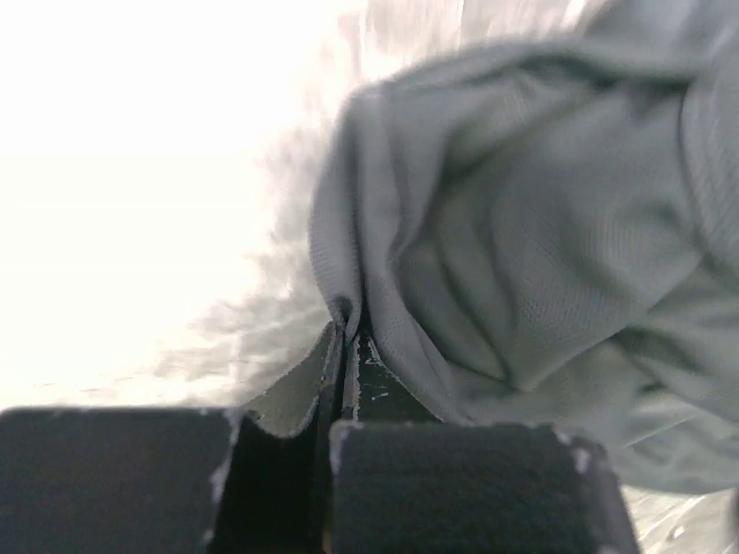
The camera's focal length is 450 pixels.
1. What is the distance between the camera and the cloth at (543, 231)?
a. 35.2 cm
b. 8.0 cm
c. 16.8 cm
c.
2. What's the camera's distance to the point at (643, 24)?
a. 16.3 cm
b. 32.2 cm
a.
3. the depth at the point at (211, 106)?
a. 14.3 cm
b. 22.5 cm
a.
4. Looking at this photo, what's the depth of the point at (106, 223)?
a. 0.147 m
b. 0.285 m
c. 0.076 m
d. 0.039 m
a.
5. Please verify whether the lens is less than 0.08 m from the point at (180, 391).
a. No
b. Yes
a.
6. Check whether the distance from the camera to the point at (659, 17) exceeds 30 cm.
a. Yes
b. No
b.
